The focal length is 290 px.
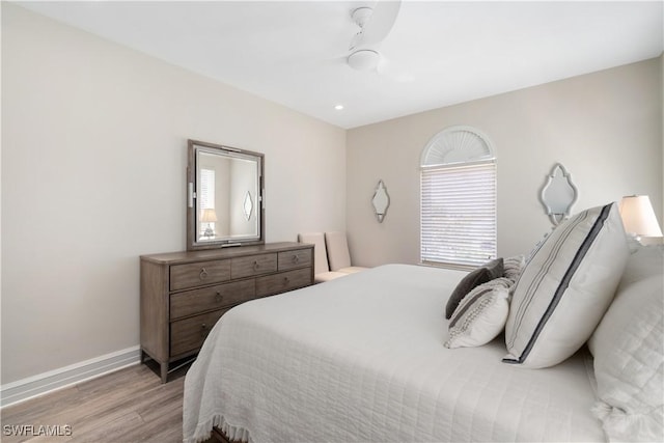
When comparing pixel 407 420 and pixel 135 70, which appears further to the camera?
pixel 135 70

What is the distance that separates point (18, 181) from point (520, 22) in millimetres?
3517

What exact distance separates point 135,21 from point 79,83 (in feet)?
2.02

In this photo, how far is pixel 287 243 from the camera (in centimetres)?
347

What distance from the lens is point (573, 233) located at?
0.92 meters

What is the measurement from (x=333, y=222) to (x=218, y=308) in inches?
89.6

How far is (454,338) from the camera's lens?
3.56 ft

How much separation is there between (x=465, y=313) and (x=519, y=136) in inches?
109

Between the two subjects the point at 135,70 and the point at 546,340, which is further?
the point at 135,70

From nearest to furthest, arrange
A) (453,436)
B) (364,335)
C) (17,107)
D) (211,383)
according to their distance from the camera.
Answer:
1. (453,436)
2. (364,335)
3. (211,383)
4. (17,107)

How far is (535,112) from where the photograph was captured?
301 centimetres

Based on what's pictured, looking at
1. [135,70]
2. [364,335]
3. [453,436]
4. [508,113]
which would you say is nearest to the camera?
[453,436]

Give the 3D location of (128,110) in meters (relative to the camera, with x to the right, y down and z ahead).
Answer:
(-1.64, -0.90, 2.35)

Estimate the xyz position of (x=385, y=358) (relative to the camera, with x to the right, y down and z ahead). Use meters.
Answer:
(0.19, 0.47, 1.01)

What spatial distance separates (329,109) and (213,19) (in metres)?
1.87

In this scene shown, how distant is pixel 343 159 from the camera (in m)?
4.55

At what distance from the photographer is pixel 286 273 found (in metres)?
3.04

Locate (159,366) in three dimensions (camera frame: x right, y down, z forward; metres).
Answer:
(-1.41, 1.18, 2.37)

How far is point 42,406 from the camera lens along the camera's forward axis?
186 centimetres

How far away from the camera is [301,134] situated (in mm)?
3852

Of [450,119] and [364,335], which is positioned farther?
[450,119]

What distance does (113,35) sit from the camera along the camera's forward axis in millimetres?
2217

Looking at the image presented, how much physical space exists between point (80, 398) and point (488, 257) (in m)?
3.82
